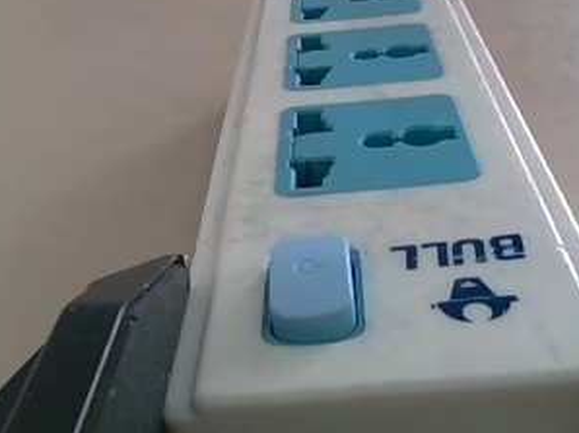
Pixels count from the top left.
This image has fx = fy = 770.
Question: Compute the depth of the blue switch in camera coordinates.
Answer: 0.095 m

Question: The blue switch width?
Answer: 0.012 m

